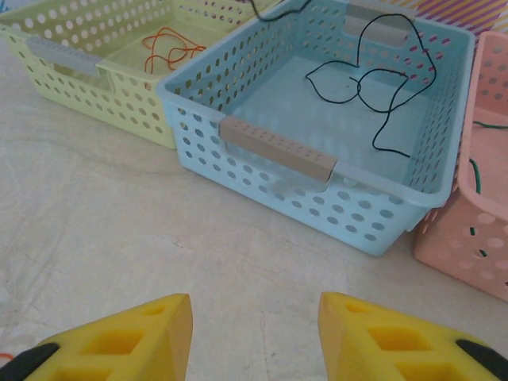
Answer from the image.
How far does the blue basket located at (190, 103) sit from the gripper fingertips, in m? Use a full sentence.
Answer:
From the end effector fingertips to the blue basket located at (190, 103) it is 0.162 metres.
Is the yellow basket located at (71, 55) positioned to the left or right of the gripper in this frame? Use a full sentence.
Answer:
To line up with the yellow basket located at (71, 55), the gripper must shift left.
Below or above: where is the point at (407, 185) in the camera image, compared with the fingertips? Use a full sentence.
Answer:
In the camera image, the point at (407, 185) is above the fingertips.
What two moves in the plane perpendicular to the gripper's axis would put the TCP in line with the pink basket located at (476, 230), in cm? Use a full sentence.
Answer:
The alignment correction needed for the pink basket located at (476, 230) in the tool frame is 13.5 centimetres right and 3.1 centimetres down.
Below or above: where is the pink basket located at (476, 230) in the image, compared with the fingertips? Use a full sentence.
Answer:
In the image, the pink basket located at (476, 230) is above the fingertips.
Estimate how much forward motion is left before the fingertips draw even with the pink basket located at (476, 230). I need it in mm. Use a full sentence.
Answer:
Along the tool axis, the pink basket located at (476, 230) sits beyond the tool tip by 90 millimetres.
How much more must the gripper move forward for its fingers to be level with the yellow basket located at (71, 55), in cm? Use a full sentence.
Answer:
Along where the gripper points, the separation between its tips and the yellow basket located at (71, 55) is 21.0 centimetres.
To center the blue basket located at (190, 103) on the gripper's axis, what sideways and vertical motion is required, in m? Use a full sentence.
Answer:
The sideways and vertical offset from the gripper's axis to the blue basket located at (190, 103) is 0.043 metres left and 0.032 metres up.
